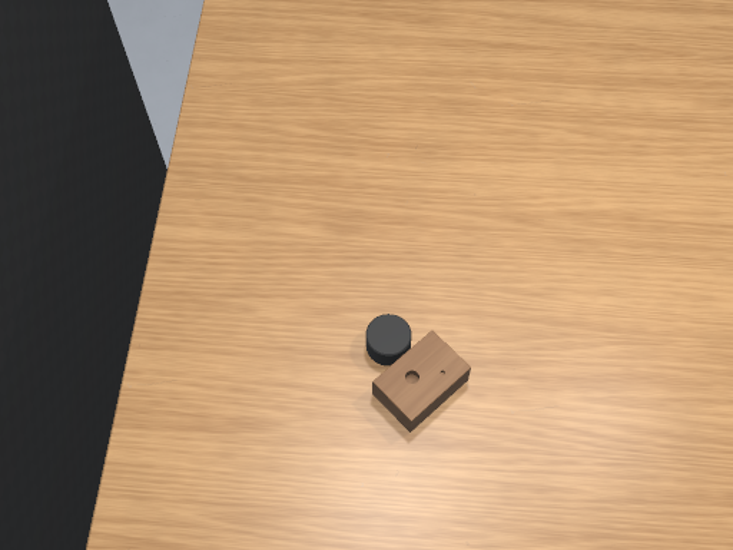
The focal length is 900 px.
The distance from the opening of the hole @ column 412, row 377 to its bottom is 1 centimetre.
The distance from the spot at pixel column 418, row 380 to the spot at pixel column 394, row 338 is 5 centimetres.
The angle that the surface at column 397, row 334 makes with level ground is 0°.
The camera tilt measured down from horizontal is 62°.
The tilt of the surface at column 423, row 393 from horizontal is 0°.
